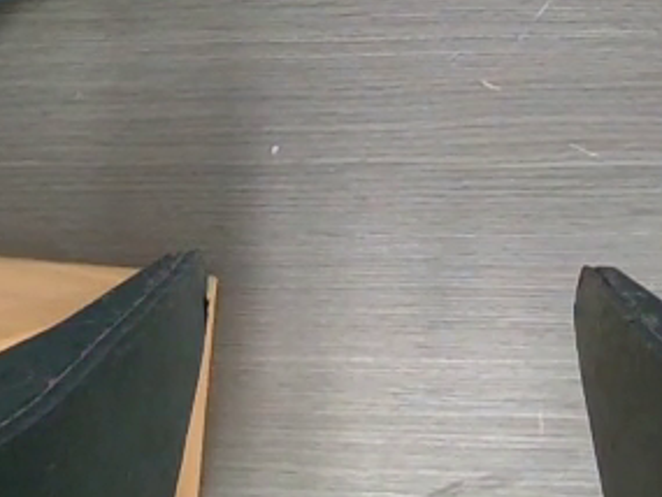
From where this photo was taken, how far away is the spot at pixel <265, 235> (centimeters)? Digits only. 39.7
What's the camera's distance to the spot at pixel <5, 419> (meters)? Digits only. 0.085
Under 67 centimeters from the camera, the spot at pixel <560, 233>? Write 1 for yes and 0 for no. 1
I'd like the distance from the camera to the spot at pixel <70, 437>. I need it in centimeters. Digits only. 9.4
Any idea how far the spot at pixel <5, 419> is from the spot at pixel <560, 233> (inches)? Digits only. 12.4
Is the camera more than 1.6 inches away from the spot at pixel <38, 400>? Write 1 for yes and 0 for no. 1
